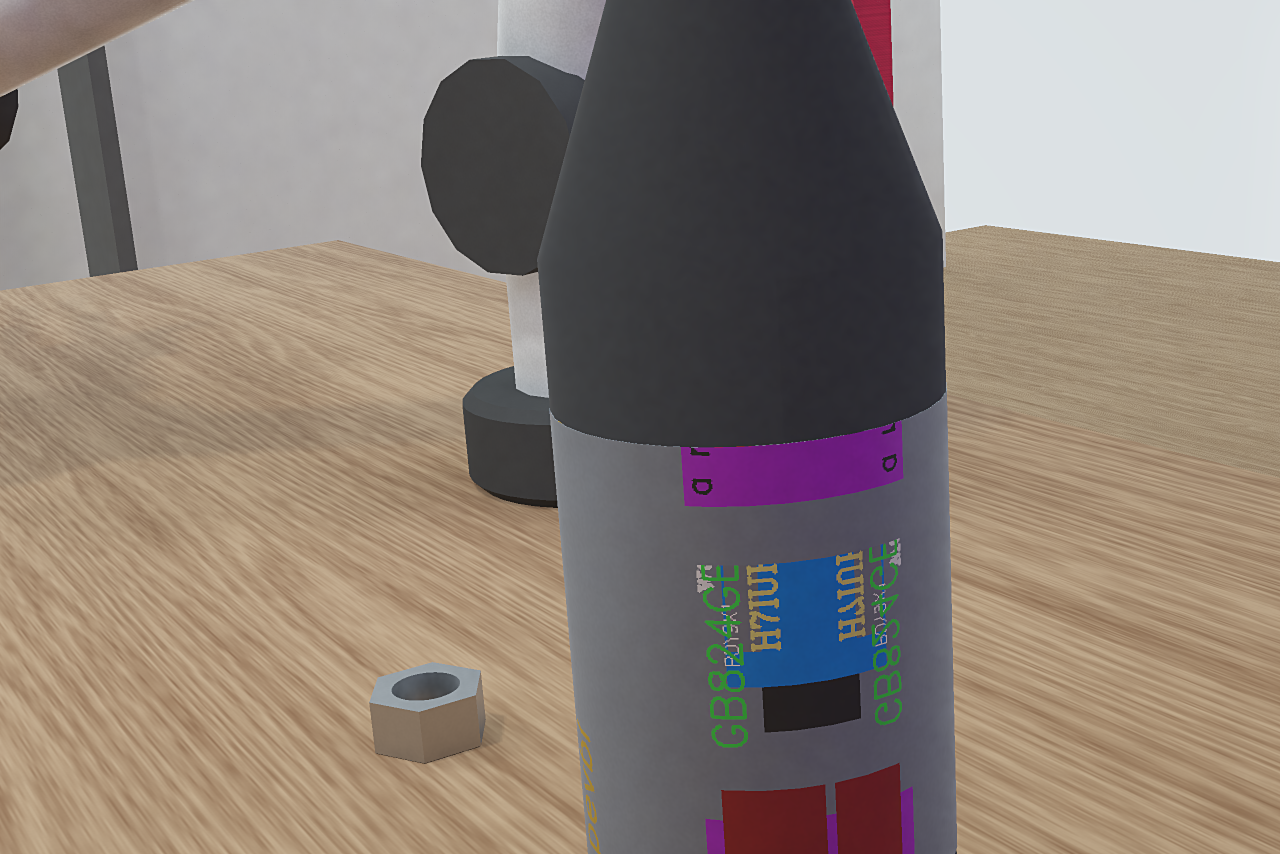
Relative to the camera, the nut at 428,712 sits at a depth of 15.6 inches.
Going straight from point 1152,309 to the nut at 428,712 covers 185.6 inches.
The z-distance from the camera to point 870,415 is 9.1 inches.
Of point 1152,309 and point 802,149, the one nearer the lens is point 802,149.
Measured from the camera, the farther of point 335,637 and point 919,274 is point 335,637.
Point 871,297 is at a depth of 8.9 inches.
